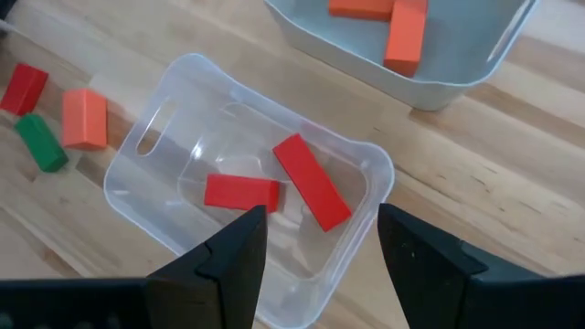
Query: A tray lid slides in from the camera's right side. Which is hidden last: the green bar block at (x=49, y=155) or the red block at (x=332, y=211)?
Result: the green bar block
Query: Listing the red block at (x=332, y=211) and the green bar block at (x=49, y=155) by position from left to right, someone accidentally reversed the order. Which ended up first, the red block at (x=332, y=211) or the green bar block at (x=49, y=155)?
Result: the red block
